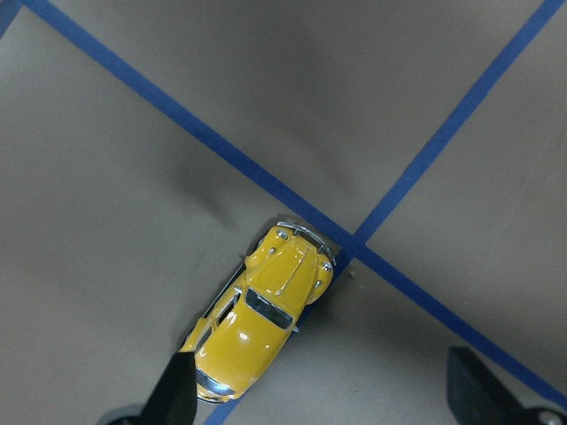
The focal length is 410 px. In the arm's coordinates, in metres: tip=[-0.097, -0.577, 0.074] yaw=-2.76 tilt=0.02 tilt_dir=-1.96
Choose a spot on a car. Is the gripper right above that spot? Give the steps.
Car: pixel (236, 338)
Where the gripper would land: (306, 296)
Offset right in the picture ≈ -0.036 m
Offset up in the picture ≈ -0.007 m
Picture right, in the arm's axes = (cos(yaw), sin(yaw)) = (cos(-2.76), sin(-2.76)) = (-0.928, -0.372)
Picture up, in the arm's axes = (-sin(yaw), cos(yaw)) = (0.372, -0.928)
Move = offset right * picture right + offset up * picture up = -0.036 * (-0.928, -0.372) + (-0.007) * (0.372, -0.928) = (0.031, 0.020) m
Target = tip + move = (-0.097, -0.577) + (0.031, 0.020) = (-0.066, -0.557) m
Length of the move = sqrt(0.031^2 + 0.020^2) = 0.037 m
Lined up (within 0.02 m)? 0.037 >= 0.02, so no
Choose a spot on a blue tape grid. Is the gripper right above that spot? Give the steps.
Blue tape grid: pixel (353, 243)
Where the gripper would land: (306, 296)
Offset right in the picture ≈ 0.028 m
Offset up in the picture ≈ 0.032 m
Picture right, in the arm's axes = (cos(yaw), sin(yaw)) = (cos(-2.76), sin(-2.76)) = (-0.928, -0.372)
Picture up, in the arm's axes = (-sin(yaw), cos(yaw)) = (0.372, -0.928)
Move = offset right * picture right + offset up * picture up = 0.028 * (-0.928, -0.372) + 0.032 * (0.372, -0.928) = (-0.014, -0.040) m
Target = tip + move = (-0.097, -0.577) + (-0.014, -0.040) = (-0.111, -0.617) m
Length of the move = sqrt((-0.014)^2 + (-0.040)^2) = 0.042 m
Lined up (within 0.02 m)? 0.042 >= 0.02, so no
